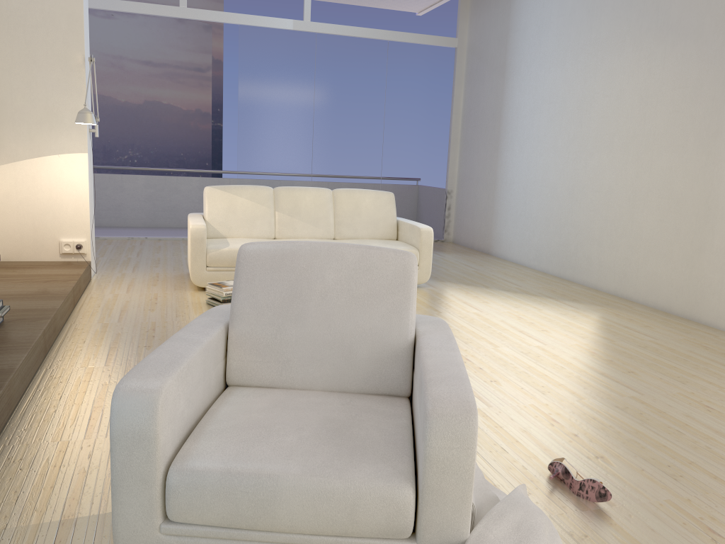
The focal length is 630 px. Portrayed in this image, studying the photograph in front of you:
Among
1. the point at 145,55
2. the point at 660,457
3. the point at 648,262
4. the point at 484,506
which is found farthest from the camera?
the point at 145,55

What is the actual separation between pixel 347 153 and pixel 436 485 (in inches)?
291

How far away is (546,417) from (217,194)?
3.84 metres

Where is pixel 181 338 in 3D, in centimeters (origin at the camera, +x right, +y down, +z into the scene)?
(-56, 20, 194)

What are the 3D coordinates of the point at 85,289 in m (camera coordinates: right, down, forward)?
(-2.26, 0.14, 5.11)

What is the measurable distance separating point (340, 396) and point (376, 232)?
4.20 metres

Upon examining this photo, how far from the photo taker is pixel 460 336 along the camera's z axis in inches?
168

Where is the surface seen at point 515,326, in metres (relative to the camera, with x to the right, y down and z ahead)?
(1.11, 0.40, 4.57)

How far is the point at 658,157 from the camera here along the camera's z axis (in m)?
5.37

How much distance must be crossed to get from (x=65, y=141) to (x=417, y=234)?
3124mm

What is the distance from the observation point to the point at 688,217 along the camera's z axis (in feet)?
16.6

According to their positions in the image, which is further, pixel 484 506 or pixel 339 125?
pixel 339 125

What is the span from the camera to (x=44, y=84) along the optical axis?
5118 millimetres

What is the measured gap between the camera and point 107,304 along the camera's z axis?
4.66 meters

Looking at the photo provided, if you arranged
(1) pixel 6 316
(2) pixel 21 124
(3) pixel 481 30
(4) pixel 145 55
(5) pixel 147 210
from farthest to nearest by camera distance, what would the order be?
(4) pixel 145 55 → (5) pixel 147 210 → (3) pixel 481 30 → (2) pixel 21 124 → (1) pixel 6 316

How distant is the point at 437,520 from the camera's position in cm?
156

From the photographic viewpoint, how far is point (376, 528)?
1.56 metres

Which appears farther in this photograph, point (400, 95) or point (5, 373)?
point (400, 95)

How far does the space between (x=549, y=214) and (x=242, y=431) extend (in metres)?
5.78

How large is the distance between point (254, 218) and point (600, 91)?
354 centimetres

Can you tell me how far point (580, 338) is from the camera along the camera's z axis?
433 cm

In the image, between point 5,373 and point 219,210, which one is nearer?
point 5,373

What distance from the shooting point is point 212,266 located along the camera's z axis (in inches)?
206
